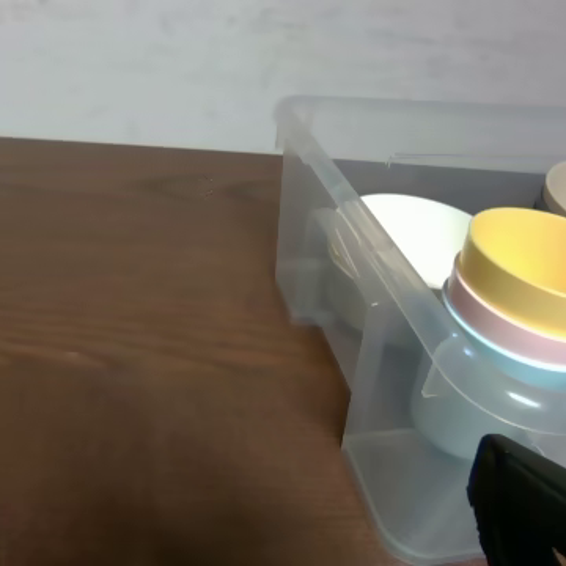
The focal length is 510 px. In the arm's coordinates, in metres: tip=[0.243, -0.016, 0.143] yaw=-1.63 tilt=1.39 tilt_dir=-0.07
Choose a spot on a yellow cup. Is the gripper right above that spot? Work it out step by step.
Yellow cup: pixel (552, 268)
Going straight down, the gripper lands: below the picture
Gap right in the picture ~ 0.162 m
Gap up in the picture ~ 0.141 m
Picture right, in the arm's axes = (cos(yaw), sin(yaw)) = (cos(-1.63), sin(-1.63)) = (-0.059, -0.998)
Picture up, in the arm's axes = (-sin(yaw), cos(yaw)) = (0.998, -0.059)
Move = gap right * picture right + gap up * picture up = 0.162 * (-0.059, -0.998) + 0.141 * (0.998, -0.059) = (0.131, -0.170) m
Goal = tip + move = (0.243, -0.016) + (0.131, -0.170) = (0.374, -0.186) m
Length of the move = sqrt(0.131**2 + (-0.170)**2) = 0.215 m
Lined up (within 0.02 m)? 0.215 >= 0.02, so no
